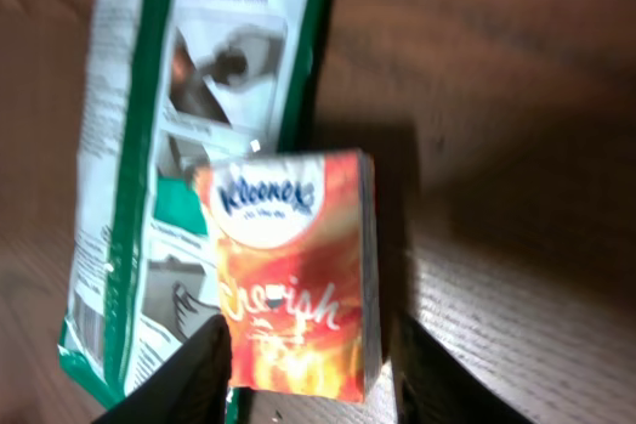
Need to know: does aligning with the green packet require a leftward move of the jaws? Write 1 for yes and 0 for no. 1
distance left right from fingers to the orange box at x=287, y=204? Tell me briefly. From here, 0.2 in to the left.
Give me the depth of the green packet. Tell me briefly. The green packet sits about 5.9 in away.
Measured only along the gripper's pointing direction, how far away from the fingertips is the orange box? Tell me briefly. Roughly 1.2 in ahead of the tips.
